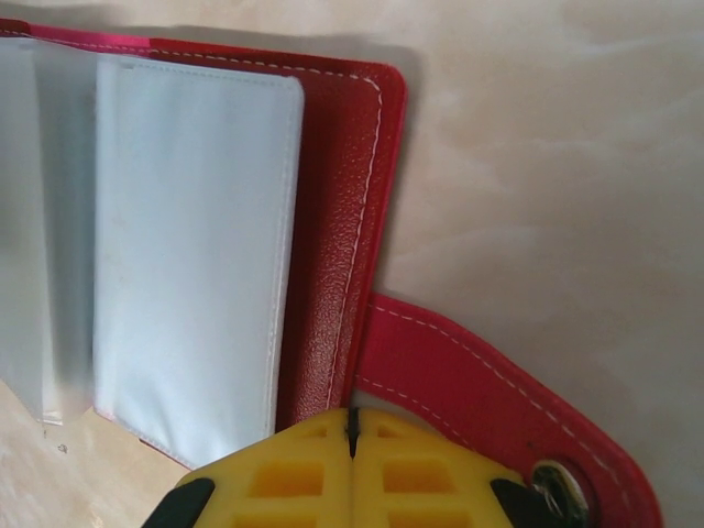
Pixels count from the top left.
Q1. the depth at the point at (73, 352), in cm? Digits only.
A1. 11.6

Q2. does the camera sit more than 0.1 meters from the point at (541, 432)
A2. Nope

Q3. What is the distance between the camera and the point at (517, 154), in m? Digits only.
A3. 0.071

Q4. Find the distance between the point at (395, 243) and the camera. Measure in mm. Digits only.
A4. 83

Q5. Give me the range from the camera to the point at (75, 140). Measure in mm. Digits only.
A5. 100

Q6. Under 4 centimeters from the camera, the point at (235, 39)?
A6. Nope

